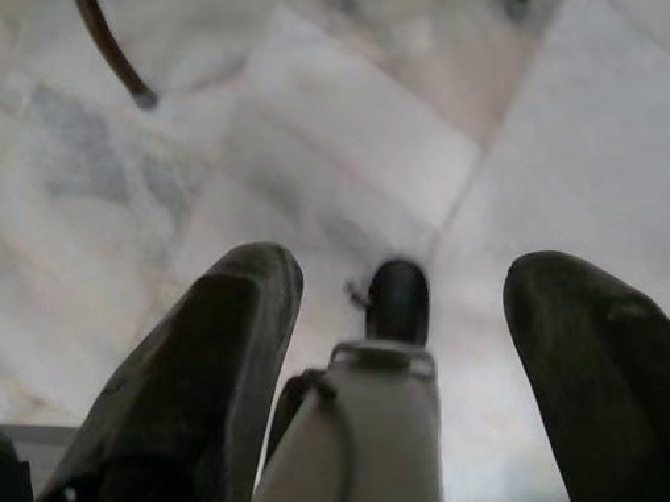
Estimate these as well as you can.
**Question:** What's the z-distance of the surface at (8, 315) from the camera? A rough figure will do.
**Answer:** 28 inches from the camera.

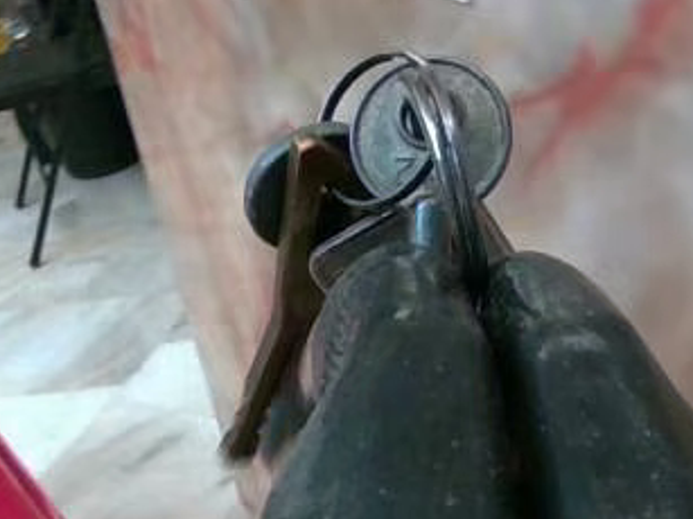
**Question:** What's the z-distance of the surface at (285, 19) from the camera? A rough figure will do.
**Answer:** 13 inches from the camera.

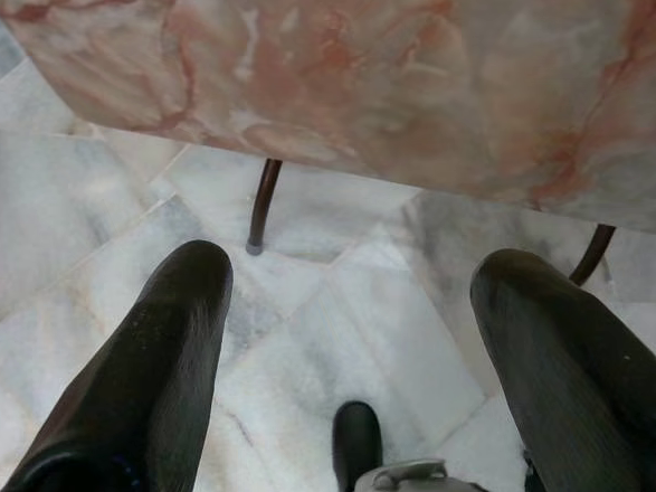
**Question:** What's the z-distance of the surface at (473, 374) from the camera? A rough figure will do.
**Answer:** 27 inches from the camera.

